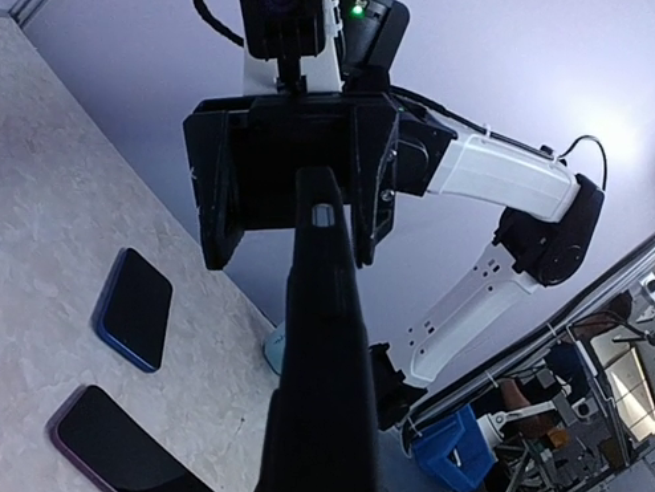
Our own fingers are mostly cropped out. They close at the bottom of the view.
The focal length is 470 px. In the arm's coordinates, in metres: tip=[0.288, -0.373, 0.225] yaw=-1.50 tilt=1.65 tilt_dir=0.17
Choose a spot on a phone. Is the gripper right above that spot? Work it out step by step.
Phone: pixel (92, 431)
Spot straight below the gripper: below the picture
Error right in the picture ≈ 0.002 m
Error up in the picture ≈ 0.162 m
Picture right, in the arm's axes = (cos(yaw), sin(yaw)) = (cos(-1.50), sin(-1.50)) = (0.071, -0.997)
Picture up, in the arm's axes = (-sin(yaw), cos(yaw)) = (0.997, 0.071)
Move = error right × picture right + error up × picture up = 0.002 × (0.071, -0.997) + 0.162 × (0.997, 0.071) = (0.162, 0.010) m
Goal = tip + move = (0.288, -0.373) + (0.162, 0.010) = (0.450, -0.363) m
Length of the move = √(0.162² + 0.010²) = 0.162 m
Lined up (within 0.02 m)? 0.162 ≥ 0.02, so no
